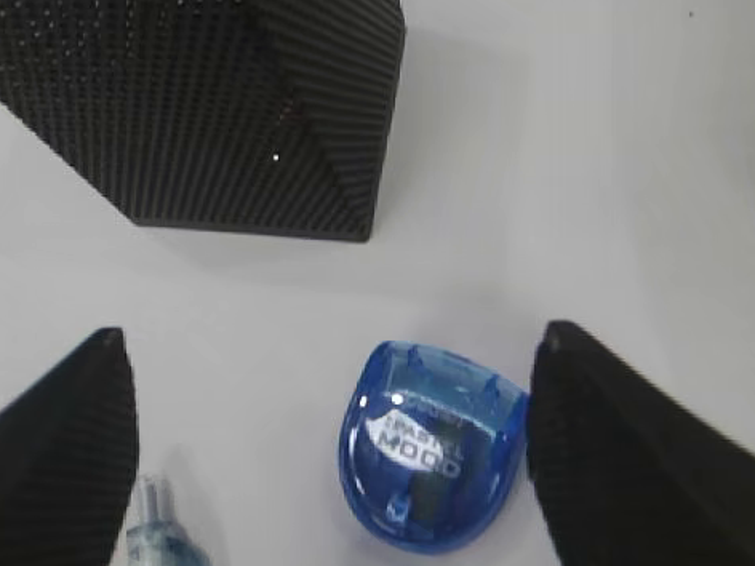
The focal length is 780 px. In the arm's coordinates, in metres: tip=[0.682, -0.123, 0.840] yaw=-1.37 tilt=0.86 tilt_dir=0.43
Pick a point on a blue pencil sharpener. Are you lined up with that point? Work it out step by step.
Blue pencil sharpener: pixel (435, 467)
Going straight down, the gripper lands at: (388, 397)
Gap right in the picture ≈ 0.009 m
Gap up in the picture ≈ -0.015 m
Picture right, in the arm's axes = (cos(yaw), sin(yaw)) = (cos(-1.37), sin(-1.37)) = (0.199, -0.980)
Picture up, in the arm's axes = (-sin(yaw), cos(yaw)) = (0.980, 0.199)
Move = gap right * picture right + gap up * picture up = 0.009 * (0.199, -0.980) + (-0.015) * (0.980, 0.199) = (-0.013, -0.012) m
New position = tip + move = (0.682, -0.123) + (-0.013, -0.012) = (0.669, -0.135) m
Distance to move = sqrt((-0.013)^2 + (-0.012)^2) = 0.018 m
Lined up (within 0.02 m)? 0.018 < 0.02, so yes
